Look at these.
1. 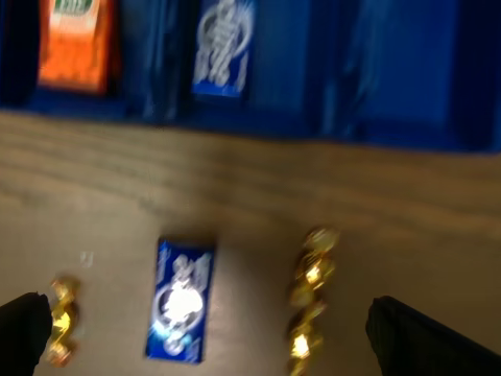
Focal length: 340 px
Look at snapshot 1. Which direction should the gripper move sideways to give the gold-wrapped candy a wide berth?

Right

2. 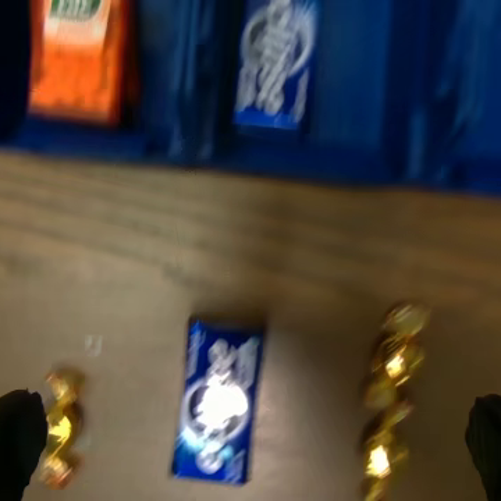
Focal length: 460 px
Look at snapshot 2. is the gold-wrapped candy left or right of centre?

Left

